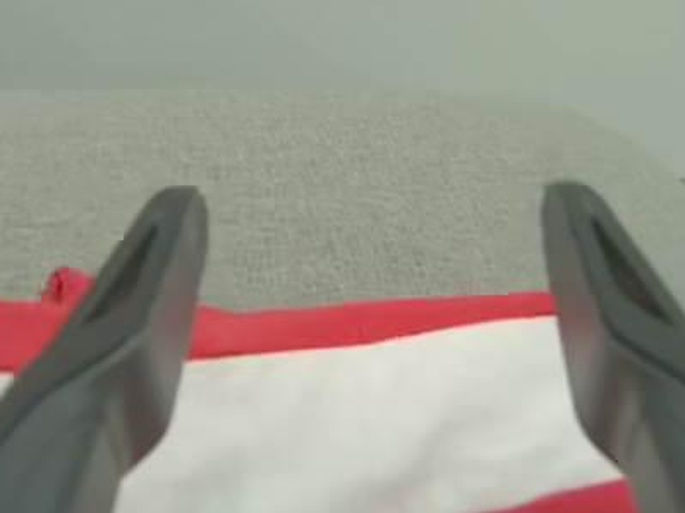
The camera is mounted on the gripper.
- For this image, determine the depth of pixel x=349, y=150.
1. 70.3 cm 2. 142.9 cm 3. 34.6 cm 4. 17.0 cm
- 3. 34.6 cm
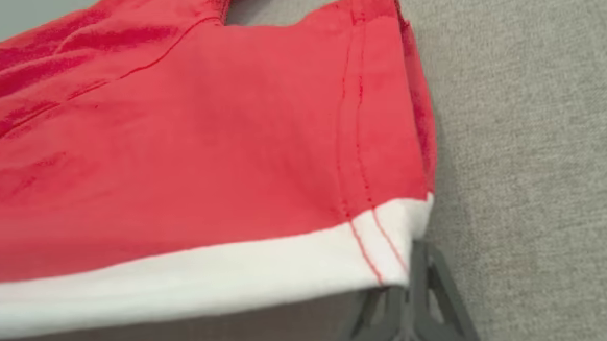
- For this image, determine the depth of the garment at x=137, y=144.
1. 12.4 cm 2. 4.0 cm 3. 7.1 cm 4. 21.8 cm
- 4. 21.8 cm
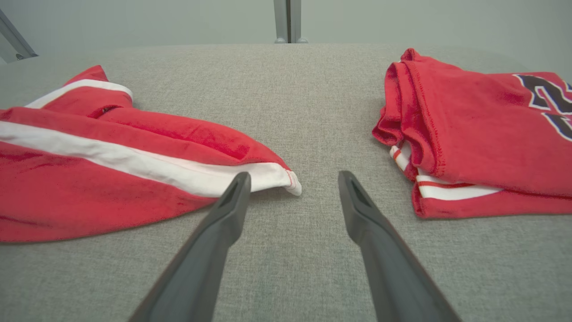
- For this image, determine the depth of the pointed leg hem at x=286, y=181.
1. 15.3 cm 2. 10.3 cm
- 1. 15.3 cm
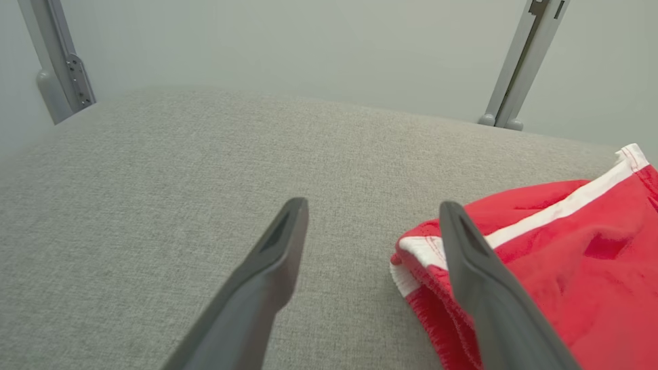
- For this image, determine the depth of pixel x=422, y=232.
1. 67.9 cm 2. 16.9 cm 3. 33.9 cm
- 2. 16.9 cm
